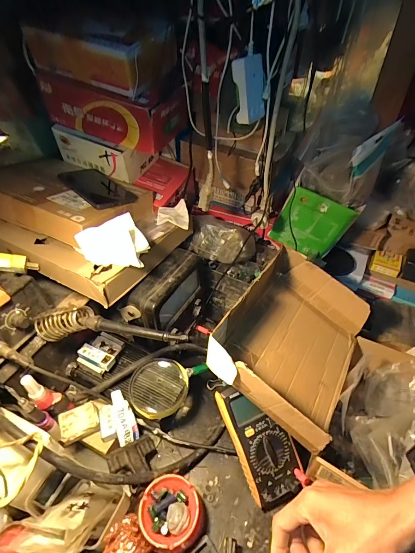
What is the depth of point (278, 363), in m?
0.443
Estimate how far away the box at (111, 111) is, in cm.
61.8
